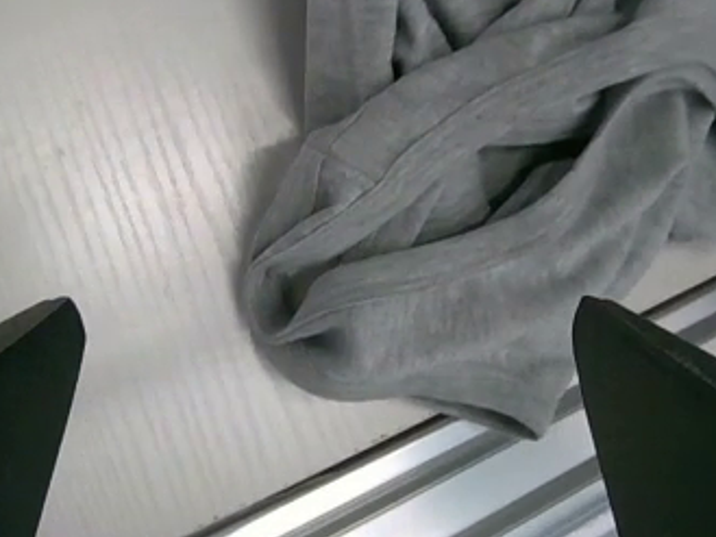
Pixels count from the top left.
Input: How much distance separates the camera from the surface at <408, 464> in inches?
Output: ~12.2 inches
Input: Quick check: how far is the surface at <321, 266> from the surface at <408, 464> in inches?
Output: ~3.4 inches
Input: What depth does the camera see the surface at <486, 351> at in inches?
Output: ~11.1 inches
Input: What's the camera depth reading for the surface at <94, 61> in inches?
Output: ~10.5 inches
Input: So how far away from us is the surface at <569, 146> in this picture in inches?
Output: ~11.6 inches
